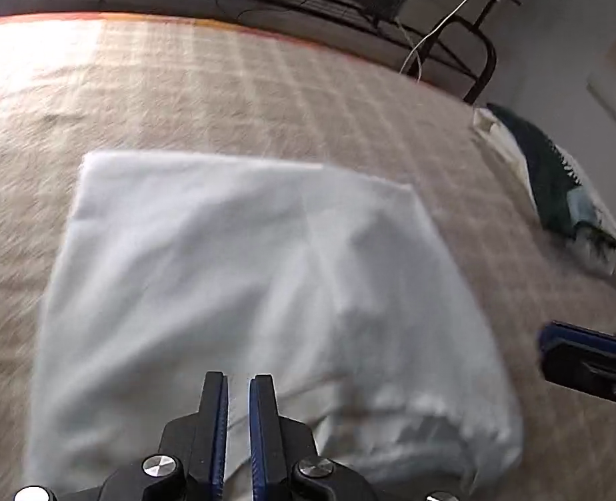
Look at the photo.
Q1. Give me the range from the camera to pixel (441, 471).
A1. 7.5 in

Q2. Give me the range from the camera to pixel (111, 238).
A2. 7.2 in

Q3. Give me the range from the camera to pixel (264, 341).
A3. 7.0 in

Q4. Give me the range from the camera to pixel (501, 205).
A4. 16.4 in

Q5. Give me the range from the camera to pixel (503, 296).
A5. 12.4 in

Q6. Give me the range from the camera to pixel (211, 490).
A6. 2.8 in

